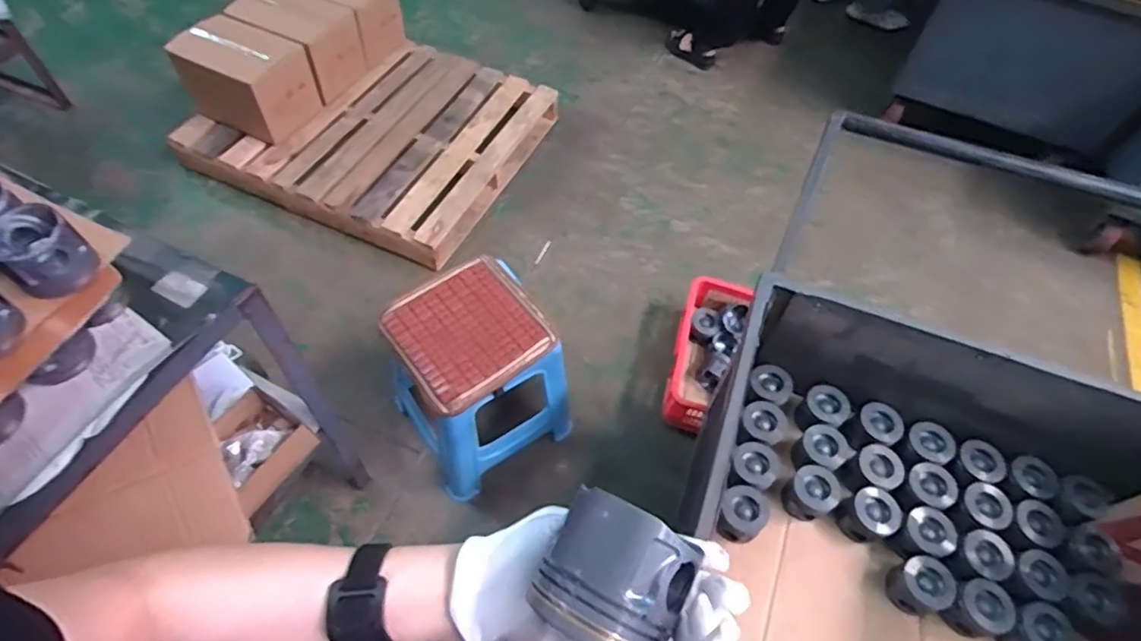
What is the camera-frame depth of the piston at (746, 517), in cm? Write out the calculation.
Edges: (742, 485), (742, 542)
Physical span across the view ≈ 10.9 cm
Span in the image = 542 − 485 = 57 px
Focal length ≈ 610 px
Depth = focal length × physical span / span in the image = 610 × 10.9 / 57 = 116.6 cm
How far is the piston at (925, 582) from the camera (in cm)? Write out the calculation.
Edges: (884, 585), (957, 585)
Physical span across the view ≈ 13.1 cm
Span in the image = 957 − 884 = 73 px
Depth = focal length × physical span / span in the image = 610 × 13.1 / 73 = 109.5 cm
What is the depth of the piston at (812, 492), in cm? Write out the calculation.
Edges: (781, 492), (842, 492)
Physical span across the view ≈ 11.8 cm
Span in the image = 842 − 781 = 61 px
Depth = focal length × physical span / span in the image = 610 × 11.8 / 61 = 118.0 cm
